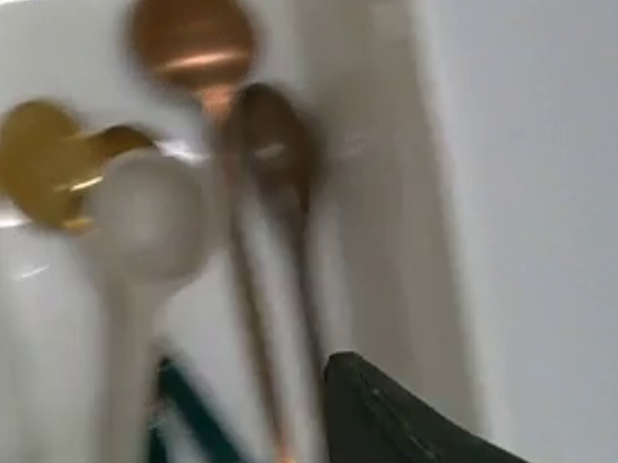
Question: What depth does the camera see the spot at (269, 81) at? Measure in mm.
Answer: Roughly 329mm

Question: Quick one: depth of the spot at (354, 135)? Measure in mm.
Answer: Roughly 303mm

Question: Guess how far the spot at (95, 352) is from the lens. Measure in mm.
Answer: Roughly 305mm

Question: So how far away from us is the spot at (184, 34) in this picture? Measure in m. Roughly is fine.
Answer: Roughly 0.31m

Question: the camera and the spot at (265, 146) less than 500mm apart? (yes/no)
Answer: Yes

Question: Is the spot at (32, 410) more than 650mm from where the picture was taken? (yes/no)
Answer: No

